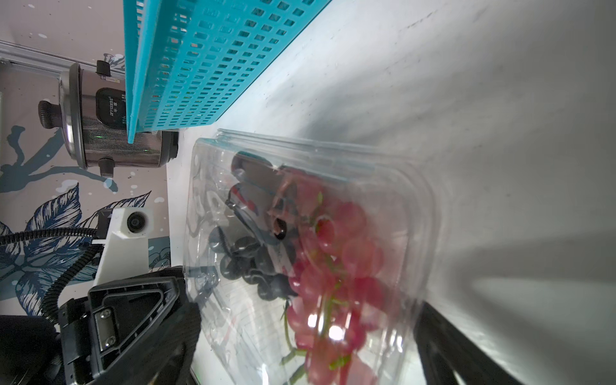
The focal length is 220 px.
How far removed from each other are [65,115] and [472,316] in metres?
0.628

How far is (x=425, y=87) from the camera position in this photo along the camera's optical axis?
10.9 centimetres

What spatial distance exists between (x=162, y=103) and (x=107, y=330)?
19.6 cm

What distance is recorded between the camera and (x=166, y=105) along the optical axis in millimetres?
227

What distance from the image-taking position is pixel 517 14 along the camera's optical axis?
84 mm

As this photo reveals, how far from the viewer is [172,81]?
0.619 feet

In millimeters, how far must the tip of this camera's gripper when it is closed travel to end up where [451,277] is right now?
71

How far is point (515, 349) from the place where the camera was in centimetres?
8.8

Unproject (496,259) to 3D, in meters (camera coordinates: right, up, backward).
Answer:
(0.081, -0.027, -0.091)

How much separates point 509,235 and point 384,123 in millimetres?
76

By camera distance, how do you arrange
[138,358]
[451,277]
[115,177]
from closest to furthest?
[138,358], [451,277], [115,177]

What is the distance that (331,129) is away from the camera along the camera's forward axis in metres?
0.157

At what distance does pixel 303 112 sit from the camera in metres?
0.179

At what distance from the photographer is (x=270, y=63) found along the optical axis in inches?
8.46

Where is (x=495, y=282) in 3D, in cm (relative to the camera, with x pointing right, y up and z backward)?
(8.1, -3.7, -9.2)

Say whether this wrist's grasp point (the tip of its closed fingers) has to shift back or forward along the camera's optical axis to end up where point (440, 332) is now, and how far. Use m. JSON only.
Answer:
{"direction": "back", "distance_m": 0.018}

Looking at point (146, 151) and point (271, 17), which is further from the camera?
point (146, 151)

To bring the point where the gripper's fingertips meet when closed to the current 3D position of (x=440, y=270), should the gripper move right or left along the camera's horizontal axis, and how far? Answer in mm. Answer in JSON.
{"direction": "right", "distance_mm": 66}

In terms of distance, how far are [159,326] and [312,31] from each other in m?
0.195

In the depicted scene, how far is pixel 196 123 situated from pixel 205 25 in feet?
0.613

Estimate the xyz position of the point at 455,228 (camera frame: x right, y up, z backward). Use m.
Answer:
(0.070, -0.017, -0.102)

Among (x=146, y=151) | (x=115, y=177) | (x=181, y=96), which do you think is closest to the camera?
(x=181, y=96)

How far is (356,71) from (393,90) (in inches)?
1.24

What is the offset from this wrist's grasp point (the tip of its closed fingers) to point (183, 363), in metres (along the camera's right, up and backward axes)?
(-0.048, -0.012, 0.012)

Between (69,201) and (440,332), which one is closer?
(440,332)

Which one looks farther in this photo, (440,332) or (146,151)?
(146,151)

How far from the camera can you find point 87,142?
423 mm
